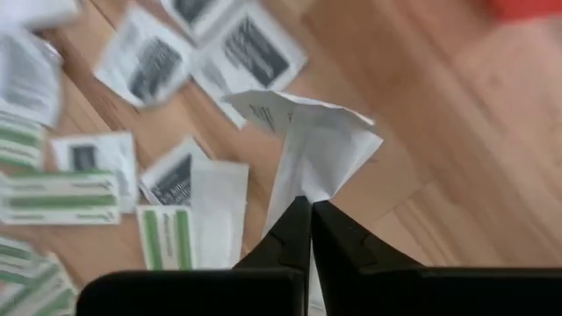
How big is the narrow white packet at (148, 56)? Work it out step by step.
True size ≈ 5.1 cm
Endpoints: (119, 95), (169, 28)
Size in pixels = √((169 - 119)² + (95 - 28)²) = 84 px
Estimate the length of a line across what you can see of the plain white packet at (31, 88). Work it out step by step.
True size ≈ 5.4 cm
Endpoints: (31, 33), (31, 119)
Size in pixels = 119 - 33 = 86 px
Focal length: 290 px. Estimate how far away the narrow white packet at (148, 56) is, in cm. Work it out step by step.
Depth = focal length × true size / size in pixels = 290 × 5.1 / 84 = 17.6 cm
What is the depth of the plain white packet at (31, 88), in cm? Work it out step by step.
Depth = focal length × true size / size in pixels = 290 × 5.4 / 86 = 18.2 cm
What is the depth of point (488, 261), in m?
0.160
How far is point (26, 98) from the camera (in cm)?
18.3
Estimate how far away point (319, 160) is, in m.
0.117
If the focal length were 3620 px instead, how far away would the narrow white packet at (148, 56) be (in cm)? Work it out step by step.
Depth = focal length × true size / size in pixels = 3620 × 5.1 / 84 = 219.8 cm
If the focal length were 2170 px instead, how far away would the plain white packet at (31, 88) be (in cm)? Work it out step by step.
Depth = focal length × true size / size in pixels = 2170 × 5.4 / 86 = 136.3 cm
